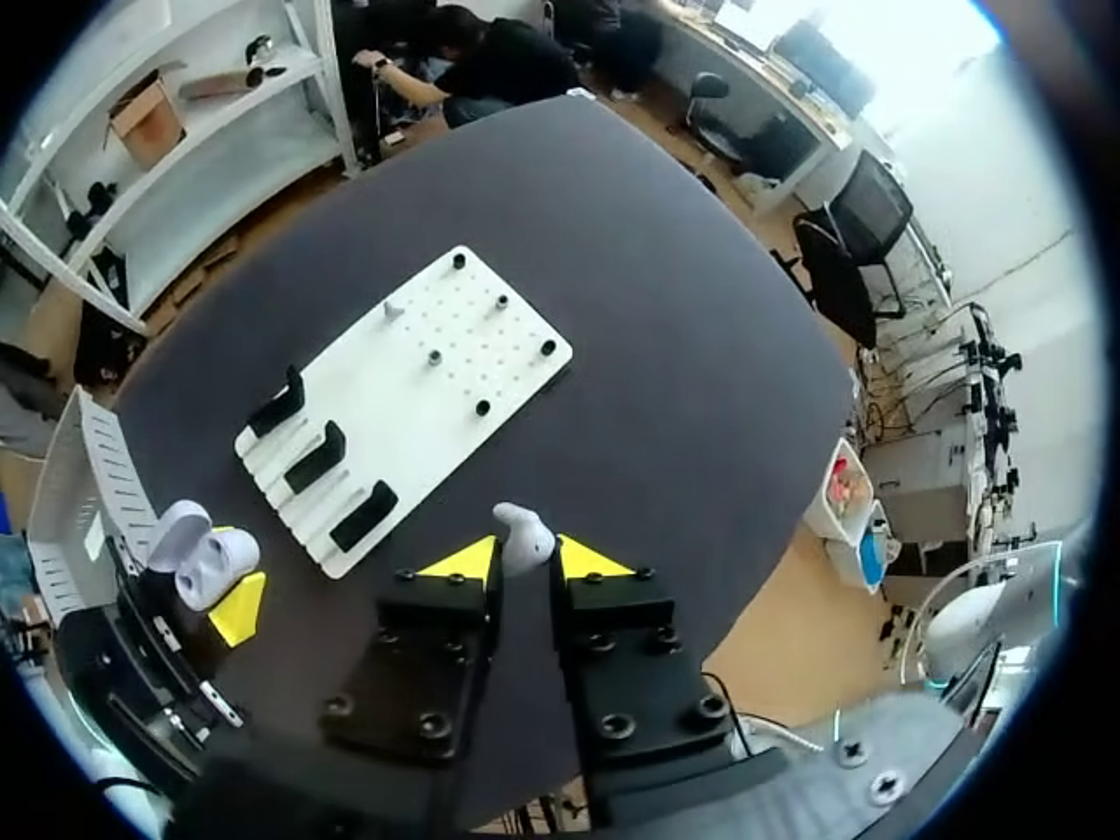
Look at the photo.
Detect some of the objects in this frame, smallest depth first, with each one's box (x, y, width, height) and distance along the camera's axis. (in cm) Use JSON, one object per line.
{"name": "black plastic clip", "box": [331, 481, 68, 70], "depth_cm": 24.6}
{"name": "black plastic clip", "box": [284, 422, 62, 72], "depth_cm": 25.9}
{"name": "black plastic clip", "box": [248, 366, 58, 72], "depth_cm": 25.9}
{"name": "white pegboard", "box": [234, 247, 338, 331], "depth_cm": 30.7}

